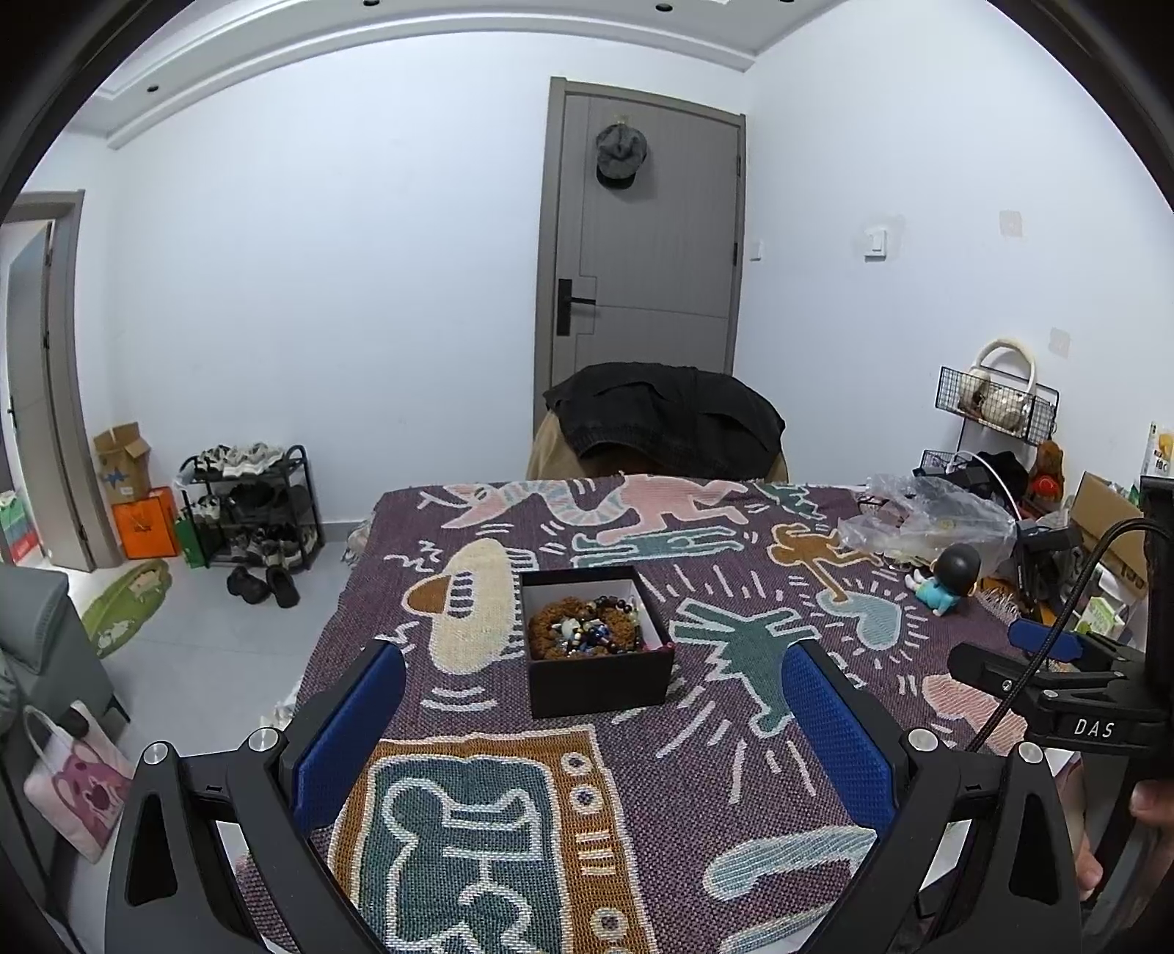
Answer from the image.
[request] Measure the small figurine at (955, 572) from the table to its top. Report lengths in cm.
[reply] around 8.2 centimetres
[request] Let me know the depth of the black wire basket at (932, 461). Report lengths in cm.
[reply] around 77.3 centimetres
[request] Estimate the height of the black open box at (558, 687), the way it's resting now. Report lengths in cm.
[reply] around 5.4 centimetres
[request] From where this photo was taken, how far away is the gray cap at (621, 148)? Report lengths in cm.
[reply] around 129.2 centimetres
